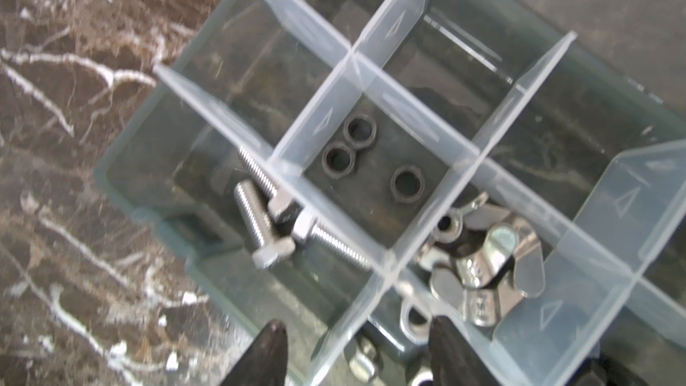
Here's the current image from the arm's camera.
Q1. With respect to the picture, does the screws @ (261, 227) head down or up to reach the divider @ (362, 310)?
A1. Down.

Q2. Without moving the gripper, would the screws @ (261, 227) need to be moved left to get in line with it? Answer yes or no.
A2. No.

